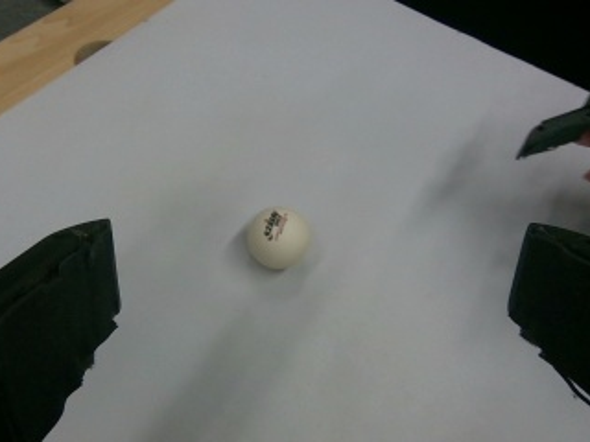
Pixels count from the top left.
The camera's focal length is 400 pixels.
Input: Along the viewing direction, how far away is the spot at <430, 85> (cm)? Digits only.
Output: 38
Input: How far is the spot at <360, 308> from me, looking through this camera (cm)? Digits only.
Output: 26
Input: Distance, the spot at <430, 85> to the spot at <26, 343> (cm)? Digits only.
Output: 39
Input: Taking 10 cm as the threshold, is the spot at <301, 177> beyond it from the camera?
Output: Yep
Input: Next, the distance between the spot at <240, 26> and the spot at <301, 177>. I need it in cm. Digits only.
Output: 18
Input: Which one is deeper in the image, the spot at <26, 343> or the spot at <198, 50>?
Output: spot at <198, 50>
